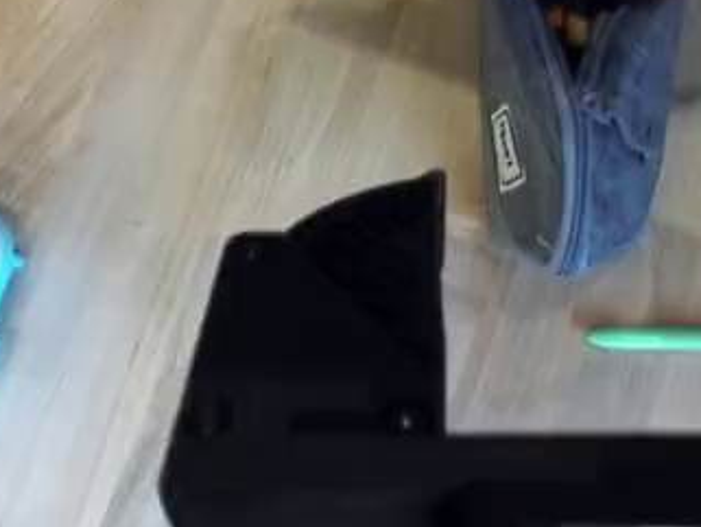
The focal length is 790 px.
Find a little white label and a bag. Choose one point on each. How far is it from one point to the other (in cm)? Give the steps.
Little white label: at (503, 130), depth ≈ 34.7 cm
Bag: at (575, 119), depth ≈ 31.2 cm
Offset across the image ≈ 2.6 cm
Depth offset = 34.7 - 31.2 = 3.5 cm
Distance = √(offset across the image² + depth offset²) = √(2.6² + 3.5²) = 4.4 cm
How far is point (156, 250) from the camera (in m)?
0.404
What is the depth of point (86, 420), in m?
0.390
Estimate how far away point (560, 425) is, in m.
0.379
